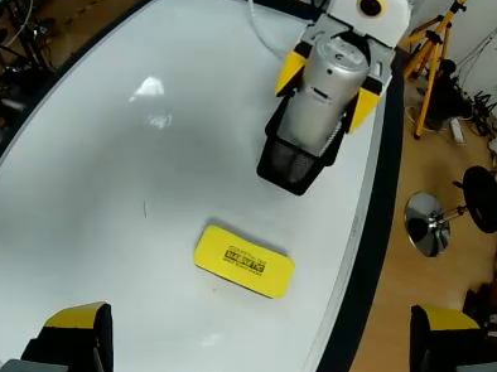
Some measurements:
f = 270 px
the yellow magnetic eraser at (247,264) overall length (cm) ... 10.9
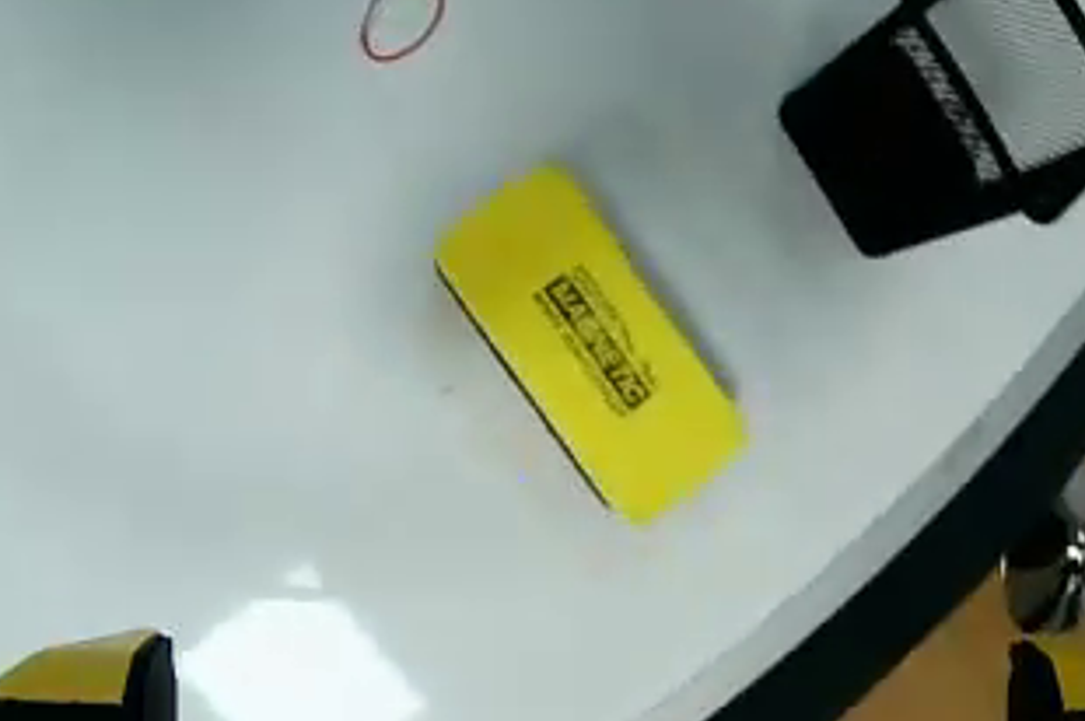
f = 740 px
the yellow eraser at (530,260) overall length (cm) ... 10.8
